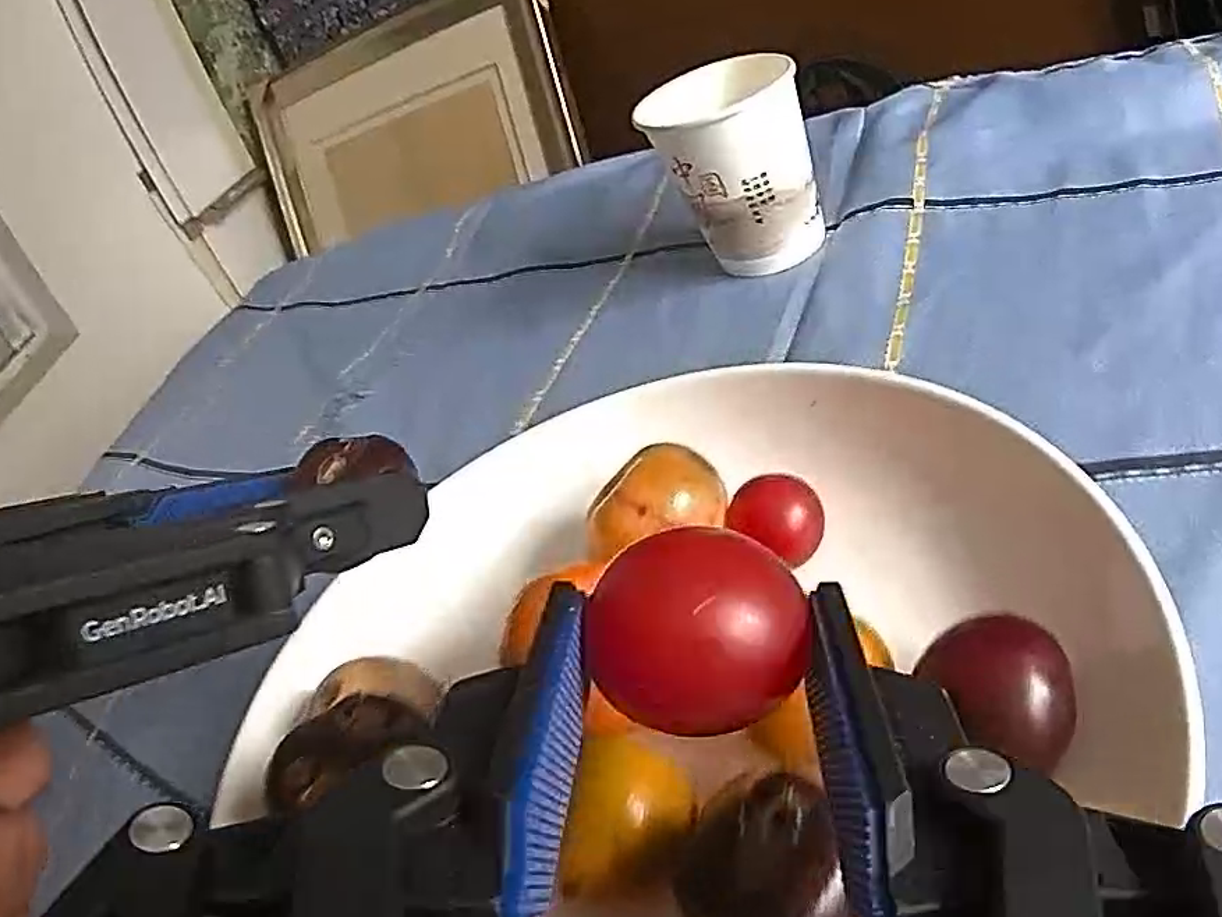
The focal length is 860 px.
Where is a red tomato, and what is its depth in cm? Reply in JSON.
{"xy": [697, 632], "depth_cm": 11.0}
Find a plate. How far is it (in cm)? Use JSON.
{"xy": [973, 431], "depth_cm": 22.0}
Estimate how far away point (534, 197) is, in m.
0.543
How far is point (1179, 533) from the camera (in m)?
0.208
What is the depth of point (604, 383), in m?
0.366
